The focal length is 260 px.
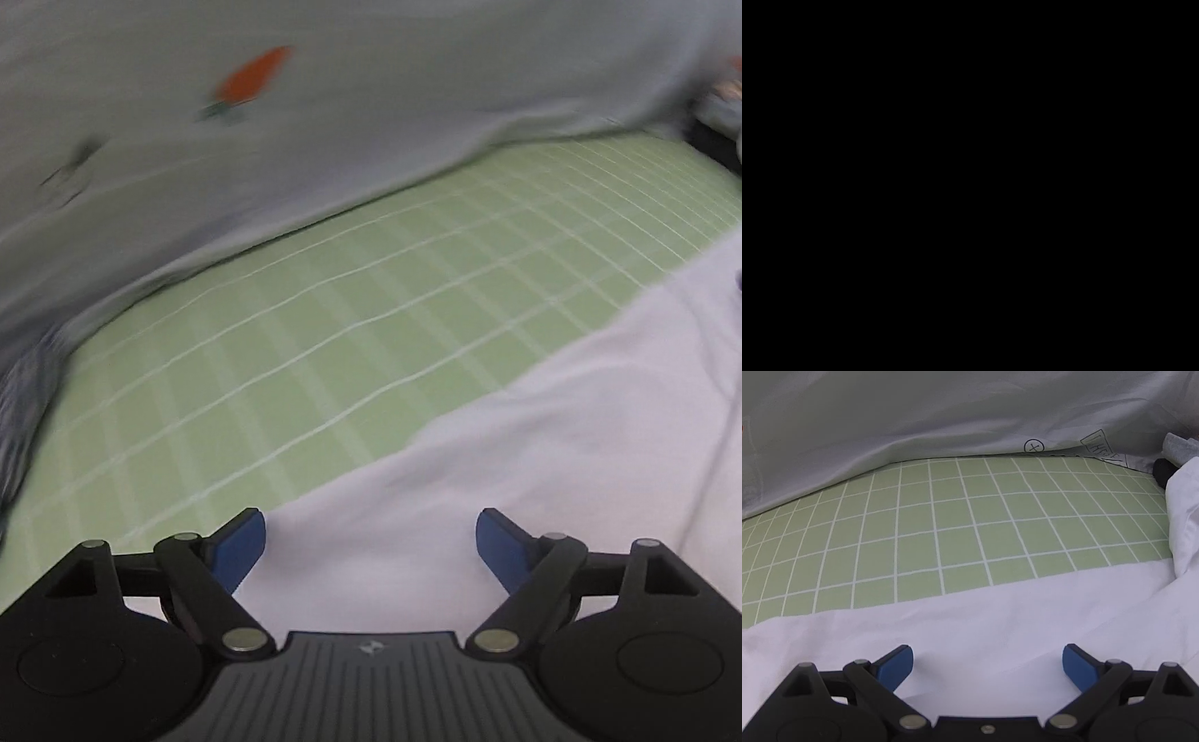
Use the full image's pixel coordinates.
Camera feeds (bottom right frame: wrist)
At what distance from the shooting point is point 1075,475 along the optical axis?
1.041 feet

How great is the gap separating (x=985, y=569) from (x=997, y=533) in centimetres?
4.5

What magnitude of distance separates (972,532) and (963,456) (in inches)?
6.06

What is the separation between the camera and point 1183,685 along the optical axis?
0.055 metres

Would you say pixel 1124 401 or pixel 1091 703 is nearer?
pixel 1091 703

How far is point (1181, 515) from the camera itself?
18.4 cm

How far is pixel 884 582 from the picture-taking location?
0.205m

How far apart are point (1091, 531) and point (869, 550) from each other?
0.717 feet

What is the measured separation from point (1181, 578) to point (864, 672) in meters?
0.255

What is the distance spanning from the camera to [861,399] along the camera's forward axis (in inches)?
9.99

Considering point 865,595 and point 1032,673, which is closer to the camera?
point 1032,673

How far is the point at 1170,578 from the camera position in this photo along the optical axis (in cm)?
20.3

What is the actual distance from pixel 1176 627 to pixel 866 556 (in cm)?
27.3

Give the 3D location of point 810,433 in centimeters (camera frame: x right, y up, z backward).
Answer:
(-21.0, 16.7, -26.3)

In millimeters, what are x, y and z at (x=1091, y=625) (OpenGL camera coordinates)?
(91, -51, -174)

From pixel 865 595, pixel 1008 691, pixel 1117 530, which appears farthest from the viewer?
pixel 1117 530

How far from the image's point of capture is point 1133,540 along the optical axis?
0.777 ft

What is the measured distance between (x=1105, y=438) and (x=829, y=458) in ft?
1.271

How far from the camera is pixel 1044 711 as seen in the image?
134mm

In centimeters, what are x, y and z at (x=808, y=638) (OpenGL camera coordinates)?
(-12.4, -5.8, -16.1)

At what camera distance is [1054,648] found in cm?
16.3

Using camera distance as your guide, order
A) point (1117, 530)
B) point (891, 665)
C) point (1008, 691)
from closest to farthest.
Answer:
point (891, 665), point (1008, 691), point (1117, 530)

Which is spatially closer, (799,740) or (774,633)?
(799,740)
